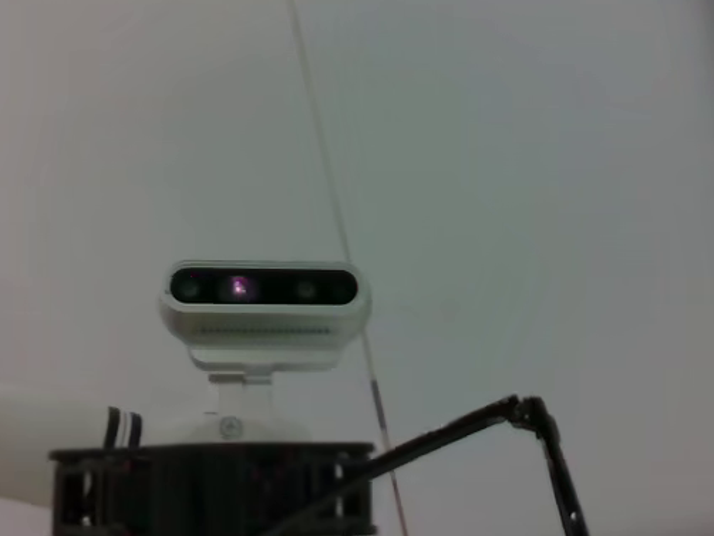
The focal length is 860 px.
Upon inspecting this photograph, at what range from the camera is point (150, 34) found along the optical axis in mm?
809

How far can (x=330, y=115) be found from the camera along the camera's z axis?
82.1 cm

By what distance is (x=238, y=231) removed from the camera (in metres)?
0.817

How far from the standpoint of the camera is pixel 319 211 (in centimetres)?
82.2

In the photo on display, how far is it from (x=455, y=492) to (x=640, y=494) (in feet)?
0.593

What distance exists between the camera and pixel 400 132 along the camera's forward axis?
32.48 inches

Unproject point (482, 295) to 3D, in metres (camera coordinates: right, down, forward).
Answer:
(0.122, 0.026, 0.833)

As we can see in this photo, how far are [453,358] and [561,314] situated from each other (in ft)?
0.374

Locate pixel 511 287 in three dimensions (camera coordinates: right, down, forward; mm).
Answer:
(150, 19, 834)

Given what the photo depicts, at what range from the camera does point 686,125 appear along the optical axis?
829 millimetres

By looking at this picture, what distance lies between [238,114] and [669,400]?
499 mm

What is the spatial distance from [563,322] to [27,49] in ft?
1.852

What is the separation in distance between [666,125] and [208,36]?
0.446 m

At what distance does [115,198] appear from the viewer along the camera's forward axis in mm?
809

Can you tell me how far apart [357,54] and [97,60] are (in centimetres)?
24.1

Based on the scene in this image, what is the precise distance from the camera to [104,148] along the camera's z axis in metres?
0.808

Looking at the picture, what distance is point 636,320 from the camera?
83.7 cm

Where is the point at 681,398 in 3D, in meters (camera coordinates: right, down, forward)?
(0.317, 0.128, 0.839)
